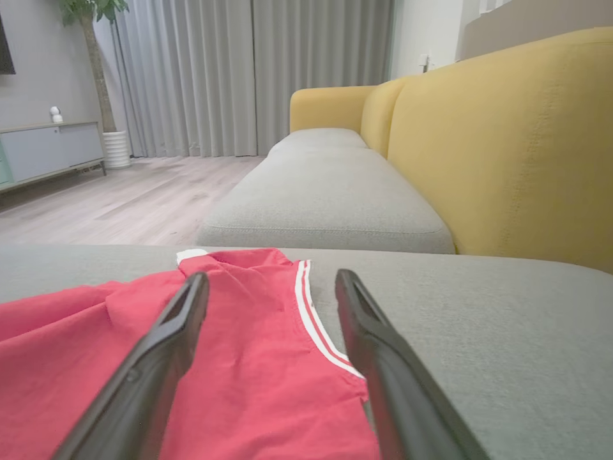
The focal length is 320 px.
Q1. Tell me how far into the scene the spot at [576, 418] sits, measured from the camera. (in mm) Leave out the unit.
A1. 218

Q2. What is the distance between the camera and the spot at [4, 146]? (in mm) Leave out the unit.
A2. 1846

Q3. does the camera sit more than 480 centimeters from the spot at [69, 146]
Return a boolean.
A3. False

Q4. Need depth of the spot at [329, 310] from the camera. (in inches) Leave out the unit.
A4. 12.3

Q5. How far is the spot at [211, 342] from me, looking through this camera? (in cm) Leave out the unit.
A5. 23.9

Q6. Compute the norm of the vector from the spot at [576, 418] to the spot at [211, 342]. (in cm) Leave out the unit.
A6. 26.3

